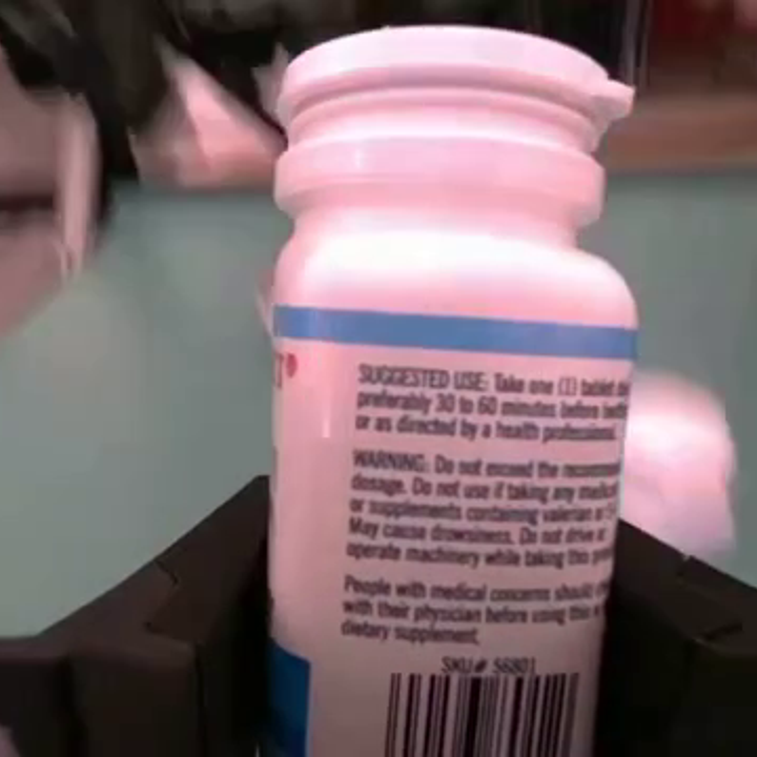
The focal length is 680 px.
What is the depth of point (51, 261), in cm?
59.3
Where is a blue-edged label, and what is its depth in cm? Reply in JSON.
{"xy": [291, 671], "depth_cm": 7.0}
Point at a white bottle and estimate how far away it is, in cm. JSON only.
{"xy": [455, 322], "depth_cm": 6.3}
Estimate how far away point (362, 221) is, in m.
0.068
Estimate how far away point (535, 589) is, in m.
0.065
